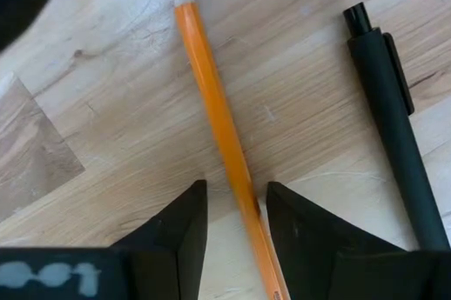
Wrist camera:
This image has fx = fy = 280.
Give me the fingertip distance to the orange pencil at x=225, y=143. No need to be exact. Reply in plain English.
I estimate 3 centimeters.
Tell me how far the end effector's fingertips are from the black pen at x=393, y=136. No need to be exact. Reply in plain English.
About 6 centimeters.
